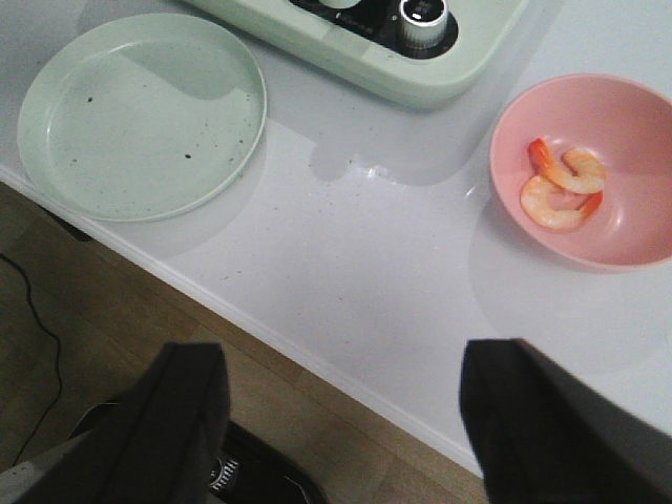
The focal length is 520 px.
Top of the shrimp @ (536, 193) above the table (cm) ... 1.6
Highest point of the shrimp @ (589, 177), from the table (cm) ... 2.4
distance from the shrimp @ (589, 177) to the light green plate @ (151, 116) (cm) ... 32.4
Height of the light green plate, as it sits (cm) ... 1.8
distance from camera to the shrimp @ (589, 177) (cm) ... 35.4
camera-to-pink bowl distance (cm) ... 34.8
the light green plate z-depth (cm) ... 40.4
